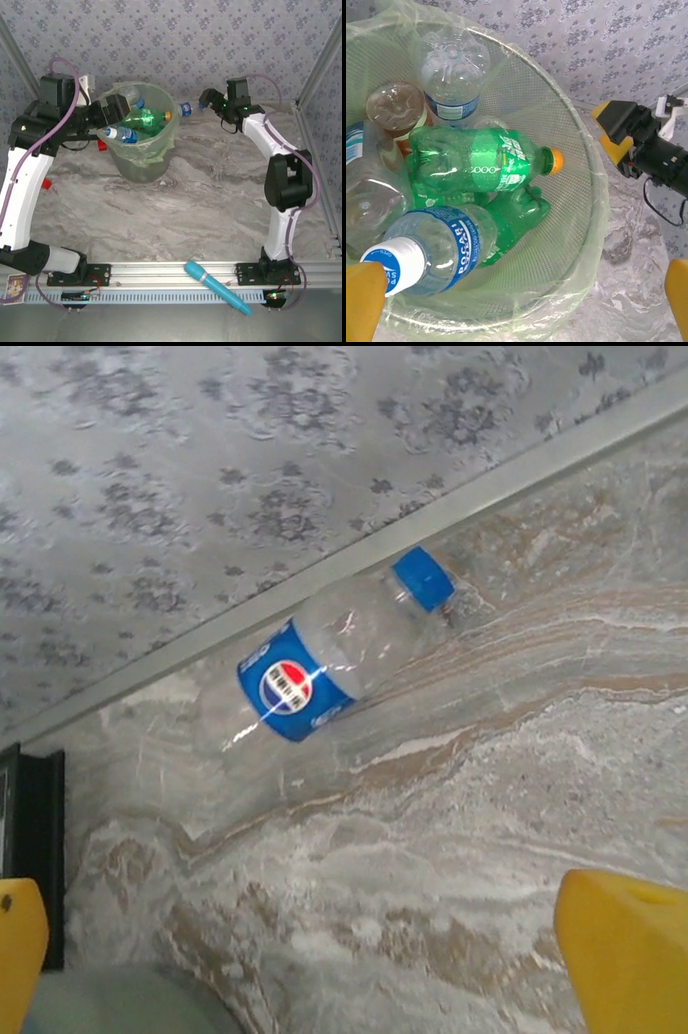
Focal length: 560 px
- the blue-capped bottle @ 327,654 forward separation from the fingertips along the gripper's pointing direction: 18 centimeters.
